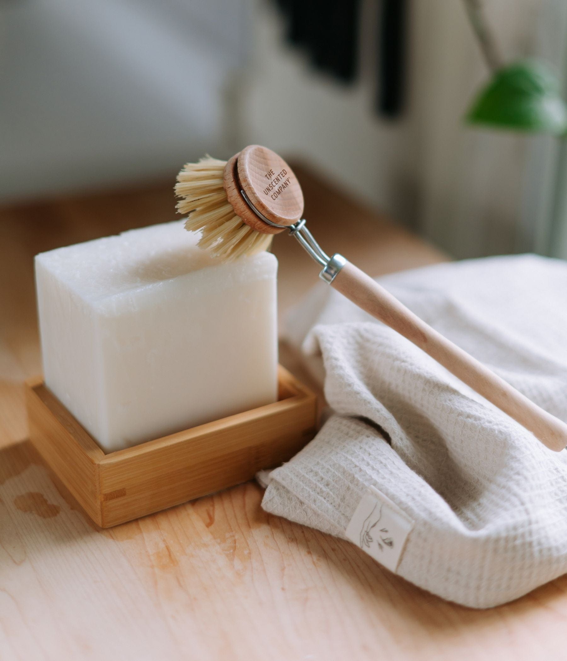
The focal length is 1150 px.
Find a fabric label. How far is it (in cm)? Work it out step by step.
Position in the image: (380, 528)
Opposite edges: (366, 492), (395, 570)
Size in the image = sqrt((395 - 366)^2 + (570 - 492)^2) = 83 px
Real size ≈ 3.9 cm
Depth = focal length * real size / size in the image = 1150 * 3.9 / 83 = 54.0 cm
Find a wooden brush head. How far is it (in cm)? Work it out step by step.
Position in the image: (263, 188)
Opposite edges: (237, 153), (289, 225)
Size in the image = sqrt((289 - 237)^2 + (225 - 153)^2) = 89 px
Real size ≈ 4.2 cm
Depth = focal length * real size / size in the image = 1150 * 4.2 / 89 = 54.3 cm
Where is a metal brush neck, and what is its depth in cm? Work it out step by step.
Position in the image: (306, 243)
Opposite edges: (240, 190), (339, 269)
Size in the image = sqrt((339 - 240)^2 + (269 - 190)^2) = 127 px
Real size ≈ 6.2 cm
Depth = focal length * real size / size in the image = 1150 * 6.2 / 127 = 56.1 cm
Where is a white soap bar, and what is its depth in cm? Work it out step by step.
Position in the image: (156, 332)
Opposite edges: (41, 326), (275, 340)
Size in the image = sqrt((275 - 41)^2 + (340 - 326)^2) = 234 px
Real size ≈ 11.6 cm
Depth = focal length * real size / size in the image = 1150 * 11.6 / 234 = 57.0 cm
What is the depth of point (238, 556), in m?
0.553
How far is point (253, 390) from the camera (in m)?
0.600
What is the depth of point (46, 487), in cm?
60.0
